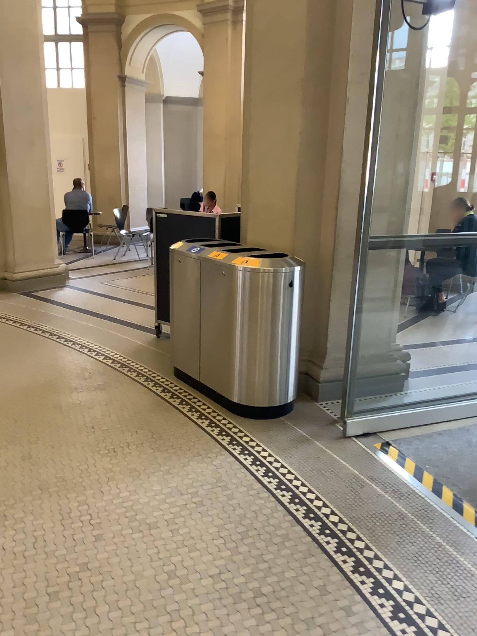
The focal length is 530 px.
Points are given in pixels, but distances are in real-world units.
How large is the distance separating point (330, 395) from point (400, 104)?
76.7 inches

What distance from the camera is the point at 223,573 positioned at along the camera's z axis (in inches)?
81.1

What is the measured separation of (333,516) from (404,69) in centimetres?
271

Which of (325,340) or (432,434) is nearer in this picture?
(432,434)

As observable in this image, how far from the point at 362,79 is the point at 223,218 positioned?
160 cm

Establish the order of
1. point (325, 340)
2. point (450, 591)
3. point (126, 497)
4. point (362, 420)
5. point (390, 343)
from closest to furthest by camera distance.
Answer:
point (450, 591) < point (126, 497) < point (362, 420) < point (325, 340) < point (390, 343)

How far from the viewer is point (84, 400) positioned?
358 centimetres

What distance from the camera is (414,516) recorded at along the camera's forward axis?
2439 millimetres

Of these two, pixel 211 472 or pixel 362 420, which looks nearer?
pixel 211 472

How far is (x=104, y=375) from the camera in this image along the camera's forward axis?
4004 mm

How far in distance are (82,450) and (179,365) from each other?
1.18 meters

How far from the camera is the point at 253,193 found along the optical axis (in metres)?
3.95

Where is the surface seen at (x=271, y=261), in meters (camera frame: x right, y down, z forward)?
(0.19, -0.33, 3.18)

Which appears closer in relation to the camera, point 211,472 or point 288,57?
point 211,472

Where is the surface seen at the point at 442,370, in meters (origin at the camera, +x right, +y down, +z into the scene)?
(1.64, 0.44, 4.27)

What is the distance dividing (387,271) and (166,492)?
2.20 meters

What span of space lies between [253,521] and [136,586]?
596 millimetres

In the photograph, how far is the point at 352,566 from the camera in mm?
2113

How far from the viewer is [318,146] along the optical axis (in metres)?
3.45

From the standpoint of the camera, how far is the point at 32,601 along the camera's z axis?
192cm

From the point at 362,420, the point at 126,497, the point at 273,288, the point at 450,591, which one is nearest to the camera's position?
the point at 450,591

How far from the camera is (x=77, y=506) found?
8.03 feet

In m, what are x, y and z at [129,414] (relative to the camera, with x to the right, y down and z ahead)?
(-0.70, 0.63, 3.38)
